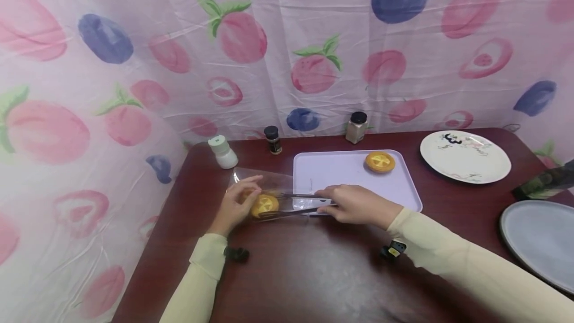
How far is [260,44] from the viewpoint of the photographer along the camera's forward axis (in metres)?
0.461

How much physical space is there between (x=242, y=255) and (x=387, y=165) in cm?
43.0

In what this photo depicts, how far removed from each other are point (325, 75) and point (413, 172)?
0.356 metres

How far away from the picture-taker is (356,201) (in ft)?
1.256

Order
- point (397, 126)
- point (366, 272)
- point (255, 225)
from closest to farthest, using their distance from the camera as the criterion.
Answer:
point (366, 272), point (255, 225), point (397, 126)

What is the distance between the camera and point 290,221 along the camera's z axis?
0.519 meters

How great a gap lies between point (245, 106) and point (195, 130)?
0.212m

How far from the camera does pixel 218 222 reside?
470 millimetres

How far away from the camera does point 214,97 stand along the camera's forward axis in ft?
1.908

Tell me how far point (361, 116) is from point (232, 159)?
1.288ft

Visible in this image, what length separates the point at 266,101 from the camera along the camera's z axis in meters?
0.586

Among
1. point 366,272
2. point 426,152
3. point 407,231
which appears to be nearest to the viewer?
point 407,231

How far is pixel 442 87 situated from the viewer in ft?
1.759

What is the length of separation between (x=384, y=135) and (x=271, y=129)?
1.186 ft

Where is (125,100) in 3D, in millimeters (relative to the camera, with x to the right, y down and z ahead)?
(-344, -147, 471)

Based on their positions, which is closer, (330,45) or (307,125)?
(330,45)

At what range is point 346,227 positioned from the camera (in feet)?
1.644

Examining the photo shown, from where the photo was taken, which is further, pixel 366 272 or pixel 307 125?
pixel 307 125

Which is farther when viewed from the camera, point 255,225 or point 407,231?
point 255,225

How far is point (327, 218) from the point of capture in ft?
1.696

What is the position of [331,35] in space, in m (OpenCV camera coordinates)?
(0.100, -0.282, 0.433)

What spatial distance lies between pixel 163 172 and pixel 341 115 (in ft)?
1.783

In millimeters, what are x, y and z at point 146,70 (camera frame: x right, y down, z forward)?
(-345, -254, 543)
